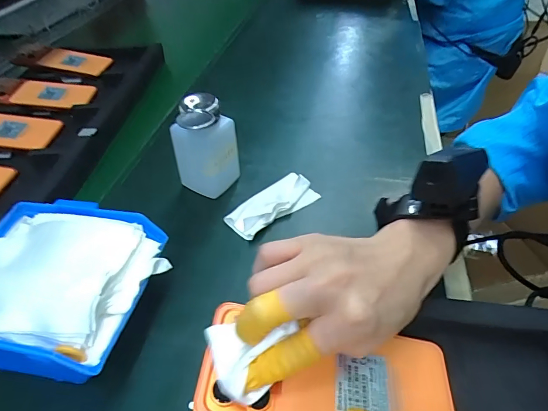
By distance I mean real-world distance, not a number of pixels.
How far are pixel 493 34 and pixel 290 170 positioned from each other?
0.837 m

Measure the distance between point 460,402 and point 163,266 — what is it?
0.237m

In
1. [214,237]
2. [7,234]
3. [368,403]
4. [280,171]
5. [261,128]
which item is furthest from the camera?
[261,128]

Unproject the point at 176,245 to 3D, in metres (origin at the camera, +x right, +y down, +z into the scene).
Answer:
(-0.098, 0.040, 0.370)

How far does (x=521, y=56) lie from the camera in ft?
3.341

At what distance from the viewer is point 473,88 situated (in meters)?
1.031

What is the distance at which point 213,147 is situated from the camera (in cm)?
37.6

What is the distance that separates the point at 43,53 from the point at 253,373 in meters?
0.666

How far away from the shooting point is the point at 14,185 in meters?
0.452

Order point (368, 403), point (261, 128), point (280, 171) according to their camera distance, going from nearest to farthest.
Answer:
point (368, 403)
point (280, 171)
point (261, 128)

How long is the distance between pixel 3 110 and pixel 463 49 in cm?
103.3

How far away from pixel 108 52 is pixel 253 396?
661 mm

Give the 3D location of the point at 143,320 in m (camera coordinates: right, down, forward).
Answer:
(-0.108, 0.095, 0.306)

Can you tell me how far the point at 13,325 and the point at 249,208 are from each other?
0.733 feet

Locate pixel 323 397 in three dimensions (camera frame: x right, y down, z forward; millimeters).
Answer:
(31, 121, 232)

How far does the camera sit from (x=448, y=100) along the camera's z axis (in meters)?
1.047

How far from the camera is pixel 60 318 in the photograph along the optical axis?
0.248 m

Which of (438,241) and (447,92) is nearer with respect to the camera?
(438,241)

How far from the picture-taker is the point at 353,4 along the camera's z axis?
2.742 ft

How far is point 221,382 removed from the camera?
0.221 metres

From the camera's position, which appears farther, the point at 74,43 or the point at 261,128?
the point at 74,43

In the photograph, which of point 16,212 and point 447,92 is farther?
point 447,92

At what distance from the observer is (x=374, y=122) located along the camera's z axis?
0.521 meters
